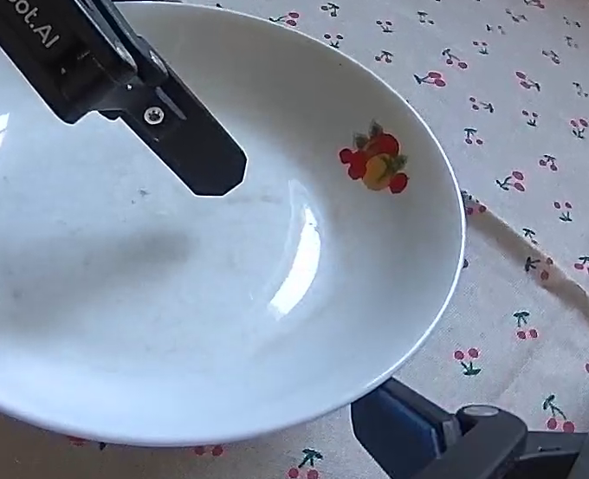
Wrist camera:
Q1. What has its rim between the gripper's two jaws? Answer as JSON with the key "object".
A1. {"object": "white dish"}

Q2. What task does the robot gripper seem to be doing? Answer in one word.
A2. Grasping

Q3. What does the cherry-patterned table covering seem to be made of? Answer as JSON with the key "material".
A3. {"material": "fabric"}

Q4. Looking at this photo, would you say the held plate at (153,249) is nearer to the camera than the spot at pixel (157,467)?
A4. Yes

